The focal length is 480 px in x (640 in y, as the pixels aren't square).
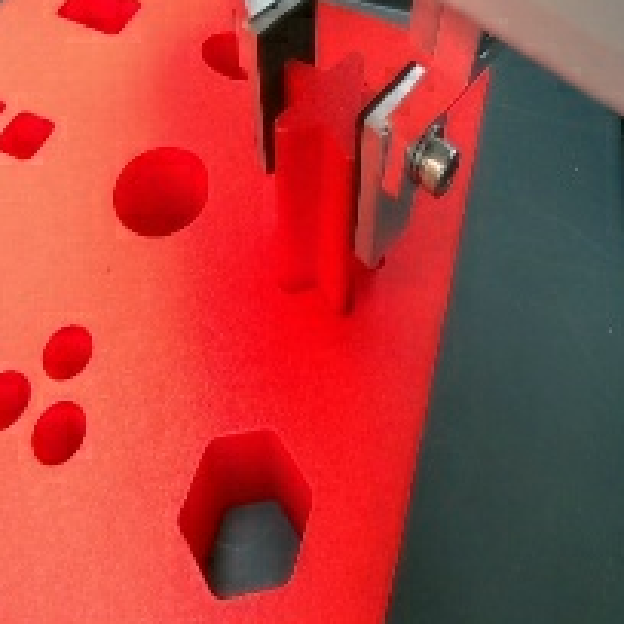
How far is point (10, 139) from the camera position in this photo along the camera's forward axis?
0.626 ft

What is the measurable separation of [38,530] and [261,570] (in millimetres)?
76

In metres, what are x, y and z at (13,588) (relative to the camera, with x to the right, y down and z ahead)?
(-0.074, 0.052, 0.119)

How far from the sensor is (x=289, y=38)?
0.133 m

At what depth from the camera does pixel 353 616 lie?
0.402 ft

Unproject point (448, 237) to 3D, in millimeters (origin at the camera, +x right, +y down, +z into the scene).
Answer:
(50, -21, 176)

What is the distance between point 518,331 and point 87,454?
7.27 inches

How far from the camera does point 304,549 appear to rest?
0.416 ft

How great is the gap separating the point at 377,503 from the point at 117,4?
0.710 ft

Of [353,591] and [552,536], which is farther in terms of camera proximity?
[552,536]

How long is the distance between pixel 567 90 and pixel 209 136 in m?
0.239

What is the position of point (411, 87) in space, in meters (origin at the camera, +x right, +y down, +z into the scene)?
(0.024, -0.041, 0.113)

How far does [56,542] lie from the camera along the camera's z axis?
0.124m

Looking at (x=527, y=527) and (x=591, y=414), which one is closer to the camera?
(x=527, y=527)

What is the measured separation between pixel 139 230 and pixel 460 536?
0.159 metres

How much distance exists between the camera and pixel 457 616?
172 mm

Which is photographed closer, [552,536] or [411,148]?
[411,148]

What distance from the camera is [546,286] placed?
0.774 feet

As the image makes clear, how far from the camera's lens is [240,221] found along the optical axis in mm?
175

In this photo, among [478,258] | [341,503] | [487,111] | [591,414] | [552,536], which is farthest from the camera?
[487,111]

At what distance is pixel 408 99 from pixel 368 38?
0.133m

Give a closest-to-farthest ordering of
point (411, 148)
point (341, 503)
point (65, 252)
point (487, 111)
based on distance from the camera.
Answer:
1. point (411, 148)
2. point (341, 503)
3. point (65, 252)
4. point (487, 111)

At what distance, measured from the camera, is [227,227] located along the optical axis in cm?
17.2
